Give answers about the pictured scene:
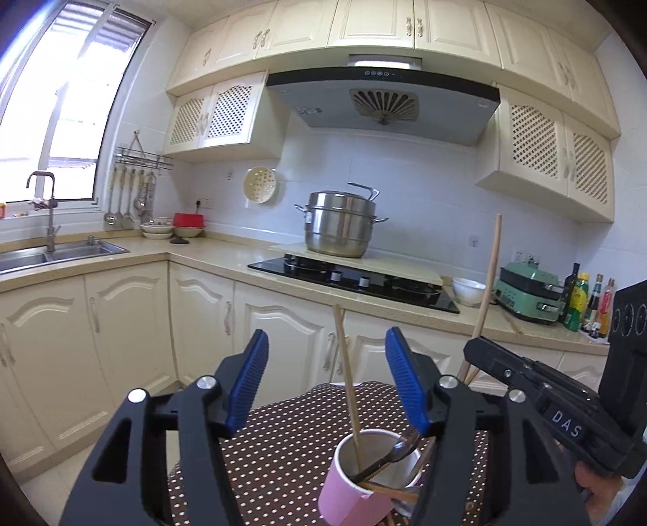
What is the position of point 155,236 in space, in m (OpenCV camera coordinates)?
(-0.988, -0.201, 1.199)

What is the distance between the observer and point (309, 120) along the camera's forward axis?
1144 millimetres

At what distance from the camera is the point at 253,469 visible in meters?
0.220

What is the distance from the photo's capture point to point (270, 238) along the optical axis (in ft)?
4.623

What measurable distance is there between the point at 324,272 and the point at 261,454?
29.14 inches

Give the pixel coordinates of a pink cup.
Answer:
[352,496]

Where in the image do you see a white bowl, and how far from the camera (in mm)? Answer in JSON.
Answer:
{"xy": [469, 289], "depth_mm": 765}

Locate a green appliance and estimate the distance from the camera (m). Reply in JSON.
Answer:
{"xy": [530, 291], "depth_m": 0.658}

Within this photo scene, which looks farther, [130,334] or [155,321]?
[155,321]

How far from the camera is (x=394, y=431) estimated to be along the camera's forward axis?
0.320 meters

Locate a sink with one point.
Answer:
[54, 257]

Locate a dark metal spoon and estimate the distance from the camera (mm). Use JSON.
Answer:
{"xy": [398, 447], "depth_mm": 150}

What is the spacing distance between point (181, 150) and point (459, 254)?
164.6 cm

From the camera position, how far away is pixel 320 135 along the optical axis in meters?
1.227

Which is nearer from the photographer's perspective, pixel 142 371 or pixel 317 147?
pixel 142 371

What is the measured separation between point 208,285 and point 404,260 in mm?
889

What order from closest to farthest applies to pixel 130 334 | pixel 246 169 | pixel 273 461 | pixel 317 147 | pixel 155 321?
pixel 273 461 < pixel 130 334 < pixel 155 321 < pixel 317 147 < pixel 246 169

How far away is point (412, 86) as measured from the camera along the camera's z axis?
643 millimetres

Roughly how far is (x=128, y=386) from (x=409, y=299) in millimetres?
1223

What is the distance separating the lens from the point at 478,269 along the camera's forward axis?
3.520 ft

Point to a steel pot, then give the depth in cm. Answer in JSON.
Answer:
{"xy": [342, 225], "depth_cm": 91.1}

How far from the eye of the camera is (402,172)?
1.127 meters

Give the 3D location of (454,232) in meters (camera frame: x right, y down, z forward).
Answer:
(0.630, -0.183, 1.087)
